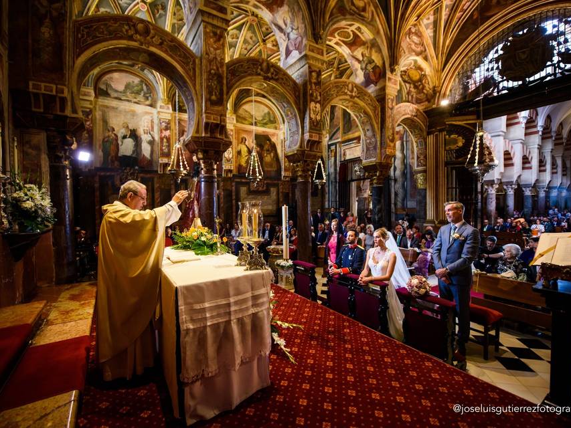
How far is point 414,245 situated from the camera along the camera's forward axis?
9682 mm

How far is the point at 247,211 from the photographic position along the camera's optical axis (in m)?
2.75

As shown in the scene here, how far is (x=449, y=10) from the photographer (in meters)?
11.7

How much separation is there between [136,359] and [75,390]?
75 centimetres

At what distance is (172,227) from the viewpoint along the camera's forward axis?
508 inches

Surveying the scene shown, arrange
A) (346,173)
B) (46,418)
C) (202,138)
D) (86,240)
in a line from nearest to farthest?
(46,418)
(202,138)
(86,240)
(346,173)

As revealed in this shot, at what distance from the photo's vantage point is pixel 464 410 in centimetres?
256

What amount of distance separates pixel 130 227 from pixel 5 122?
4.20 meters

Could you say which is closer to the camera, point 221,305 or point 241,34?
point 221,305

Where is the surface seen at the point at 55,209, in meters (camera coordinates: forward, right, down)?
(4.49, -3.89, -0.07)

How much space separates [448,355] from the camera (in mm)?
3411

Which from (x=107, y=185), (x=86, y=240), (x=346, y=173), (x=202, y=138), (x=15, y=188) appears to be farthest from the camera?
(x=346, y=173)

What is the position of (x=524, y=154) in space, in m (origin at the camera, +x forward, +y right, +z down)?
(18.82, 16.07, -3.99)

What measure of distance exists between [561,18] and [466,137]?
487cm

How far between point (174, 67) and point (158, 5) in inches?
273

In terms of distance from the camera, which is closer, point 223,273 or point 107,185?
point 223,273

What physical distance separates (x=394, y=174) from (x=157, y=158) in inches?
523

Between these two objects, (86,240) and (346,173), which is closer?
(86,240)

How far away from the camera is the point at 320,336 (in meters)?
3.96

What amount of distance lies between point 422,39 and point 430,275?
9.84 meters

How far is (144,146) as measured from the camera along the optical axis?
1332 centimetres

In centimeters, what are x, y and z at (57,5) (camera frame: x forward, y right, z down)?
(514, -441, -403)

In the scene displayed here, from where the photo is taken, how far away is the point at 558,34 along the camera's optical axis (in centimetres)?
1051
